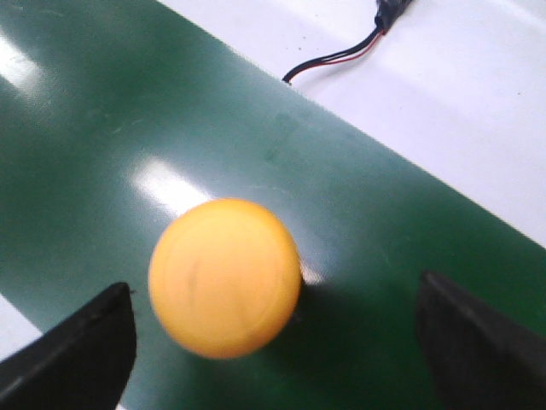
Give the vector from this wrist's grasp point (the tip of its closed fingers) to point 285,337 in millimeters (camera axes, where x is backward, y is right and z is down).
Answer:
(-51, 3, 25)

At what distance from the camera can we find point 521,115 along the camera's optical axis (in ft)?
0.851

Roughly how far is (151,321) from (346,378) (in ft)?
0.266

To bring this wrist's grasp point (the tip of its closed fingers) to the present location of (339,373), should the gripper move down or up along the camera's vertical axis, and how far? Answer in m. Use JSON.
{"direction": "down", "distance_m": 0.037}

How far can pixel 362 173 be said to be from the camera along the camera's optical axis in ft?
0.593

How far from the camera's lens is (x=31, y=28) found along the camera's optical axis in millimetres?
210

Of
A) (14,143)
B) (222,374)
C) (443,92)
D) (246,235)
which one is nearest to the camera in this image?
(246,235)

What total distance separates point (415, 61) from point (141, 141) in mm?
183

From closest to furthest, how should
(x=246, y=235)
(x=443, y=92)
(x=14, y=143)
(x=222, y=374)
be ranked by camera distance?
(x=246, y=235) < (x=222, y=374) < (x=14, y=143) < (x=443, y=92)

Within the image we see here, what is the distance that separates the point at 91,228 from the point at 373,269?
0.121 m

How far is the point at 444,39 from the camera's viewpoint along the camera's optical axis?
0.903 feet

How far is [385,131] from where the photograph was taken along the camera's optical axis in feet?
0.861

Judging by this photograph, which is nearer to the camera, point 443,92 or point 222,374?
point 222,374

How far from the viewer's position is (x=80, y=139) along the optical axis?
0.635 ft

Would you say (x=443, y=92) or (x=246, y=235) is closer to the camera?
(x=246, y=235)

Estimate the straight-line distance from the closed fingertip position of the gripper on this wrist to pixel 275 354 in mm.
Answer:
59

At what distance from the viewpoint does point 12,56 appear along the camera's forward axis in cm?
20.7

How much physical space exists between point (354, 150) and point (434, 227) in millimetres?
46

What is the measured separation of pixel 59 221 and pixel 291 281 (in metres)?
0.128

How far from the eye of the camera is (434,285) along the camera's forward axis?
103 millimetres

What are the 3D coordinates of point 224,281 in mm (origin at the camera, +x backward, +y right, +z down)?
(-101, -11, 21)

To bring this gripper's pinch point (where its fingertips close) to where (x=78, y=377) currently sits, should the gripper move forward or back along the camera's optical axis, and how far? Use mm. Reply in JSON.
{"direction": "back", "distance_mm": 32}

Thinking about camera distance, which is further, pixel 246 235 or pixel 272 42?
pixel 272 42

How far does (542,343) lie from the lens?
0.253 ft

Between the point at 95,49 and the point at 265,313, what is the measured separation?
16.6 centimetres

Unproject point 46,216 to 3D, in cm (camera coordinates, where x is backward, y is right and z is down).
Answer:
(-18.6, -9.8, 0.9)

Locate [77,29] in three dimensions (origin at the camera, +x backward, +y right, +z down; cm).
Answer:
(-20.8, -9.5, -8.1)
